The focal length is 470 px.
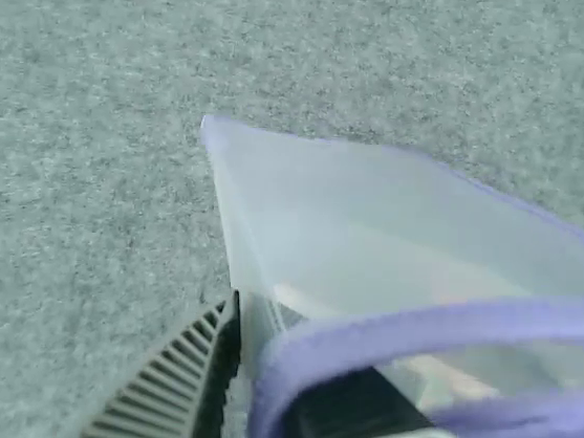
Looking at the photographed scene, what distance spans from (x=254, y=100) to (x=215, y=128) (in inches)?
1.27

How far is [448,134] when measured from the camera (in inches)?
12.31

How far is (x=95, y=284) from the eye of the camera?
0.840 feet

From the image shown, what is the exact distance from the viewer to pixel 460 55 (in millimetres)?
333

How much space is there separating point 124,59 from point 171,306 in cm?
16.0

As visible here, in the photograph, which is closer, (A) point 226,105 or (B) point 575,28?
(A) point 226,105

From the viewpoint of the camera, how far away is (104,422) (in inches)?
3.18

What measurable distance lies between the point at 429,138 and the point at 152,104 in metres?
0.177

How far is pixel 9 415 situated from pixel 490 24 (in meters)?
0.385

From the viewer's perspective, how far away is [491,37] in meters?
0.342

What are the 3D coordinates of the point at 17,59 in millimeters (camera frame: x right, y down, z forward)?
(-170, -99, 292)

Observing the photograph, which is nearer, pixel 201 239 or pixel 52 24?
pixel 201 239

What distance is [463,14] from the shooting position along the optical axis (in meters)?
0.345

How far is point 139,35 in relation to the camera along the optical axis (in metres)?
0.307

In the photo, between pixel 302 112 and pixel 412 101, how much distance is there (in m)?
0.075

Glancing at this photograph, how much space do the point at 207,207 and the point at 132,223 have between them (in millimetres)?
43

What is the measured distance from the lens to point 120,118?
0.944 feet

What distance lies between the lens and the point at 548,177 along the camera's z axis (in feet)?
1.022

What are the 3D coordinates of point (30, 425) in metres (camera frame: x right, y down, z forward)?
(-0.130, 0.103, 0.232)

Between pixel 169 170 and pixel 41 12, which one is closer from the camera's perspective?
pixel 169 170

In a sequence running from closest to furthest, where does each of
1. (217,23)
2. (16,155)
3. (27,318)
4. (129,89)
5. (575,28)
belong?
(27,318) → (16,155) → (129,89) → (217,23) → (575,28)

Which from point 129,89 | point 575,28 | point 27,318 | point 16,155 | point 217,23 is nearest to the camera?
point 27,318

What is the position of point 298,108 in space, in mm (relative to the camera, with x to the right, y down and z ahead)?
(4, -71, 306)
